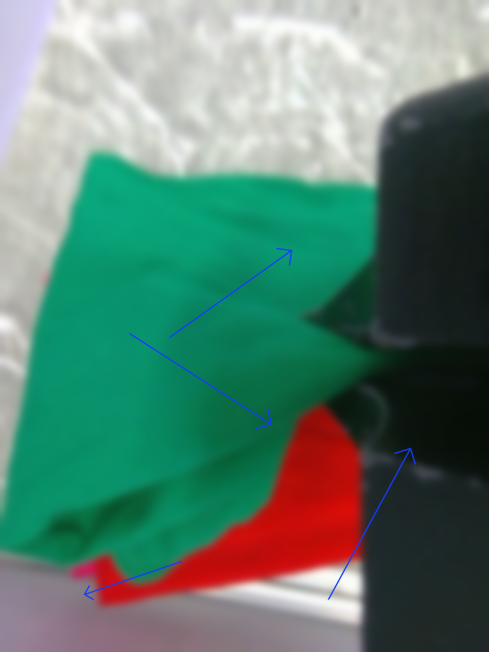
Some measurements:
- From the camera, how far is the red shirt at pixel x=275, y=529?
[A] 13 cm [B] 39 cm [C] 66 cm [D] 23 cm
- D
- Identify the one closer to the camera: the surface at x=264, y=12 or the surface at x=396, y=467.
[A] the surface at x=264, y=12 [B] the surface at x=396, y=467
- B
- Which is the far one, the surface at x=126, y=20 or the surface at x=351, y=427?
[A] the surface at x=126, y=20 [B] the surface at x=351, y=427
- A
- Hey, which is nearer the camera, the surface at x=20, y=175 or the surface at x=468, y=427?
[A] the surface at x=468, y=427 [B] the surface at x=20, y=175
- A
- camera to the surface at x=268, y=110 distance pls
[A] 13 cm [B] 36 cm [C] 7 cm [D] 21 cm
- B
